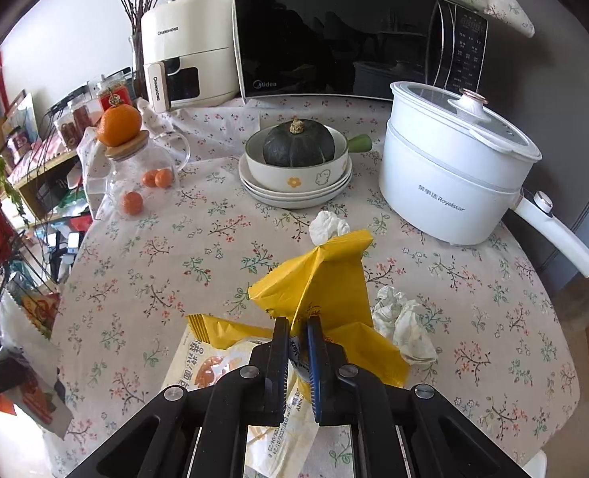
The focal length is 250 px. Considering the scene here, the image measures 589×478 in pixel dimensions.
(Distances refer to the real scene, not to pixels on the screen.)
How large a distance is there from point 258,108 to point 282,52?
0.131 m

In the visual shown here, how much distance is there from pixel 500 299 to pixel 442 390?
0.163 metres

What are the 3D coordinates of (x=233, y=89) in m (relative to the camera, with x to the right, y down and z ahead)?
(-0.142, -0.353, 0.486)

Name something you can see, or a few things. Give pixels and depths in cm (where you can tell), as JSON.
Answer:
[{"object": "green squash", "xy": [299, 146], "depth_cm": 29.5}, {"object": "crumpled yellow wrapper", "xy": [328, 275], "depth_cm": 11.6}, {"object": "white electric pot", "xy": [451, 181], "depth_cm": 23.5}, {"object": "microwave", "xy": [357, 41]}, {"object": "crumpled white tissue", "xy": [328, 226], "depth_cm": 28.9}, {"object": "flat pale-yellow snack bag", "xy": [204, 364]}]

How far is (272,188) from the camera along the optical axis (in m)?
0.329

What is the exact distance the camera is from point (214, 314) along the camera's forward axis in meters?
0.250

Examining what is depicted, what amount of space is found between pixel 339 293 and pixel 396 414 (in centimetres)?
6.9

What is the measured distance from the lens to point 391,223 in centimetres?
33.5

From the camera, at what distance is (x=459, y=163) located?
216 mm

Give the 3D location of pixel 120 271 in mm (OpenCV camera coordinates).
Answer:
(-252, 41, 290)

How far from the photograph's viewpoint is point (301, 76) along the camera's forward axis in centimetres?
36.2

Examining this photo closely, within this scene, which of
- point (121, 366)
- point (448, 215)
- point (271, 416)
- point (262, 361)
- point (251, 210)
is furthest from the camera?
point (251, 210)

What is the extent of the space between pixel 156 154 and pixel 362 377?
424mm

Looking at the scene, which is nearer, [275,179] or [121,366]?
[121,366]

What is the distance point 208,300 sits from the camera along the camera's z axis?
0.860 feet

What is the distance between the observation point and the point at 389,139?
306mm

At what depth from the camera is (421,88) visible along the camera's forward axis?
28.6 cm

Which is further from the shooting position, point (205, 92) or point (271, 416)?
point (205, 92)
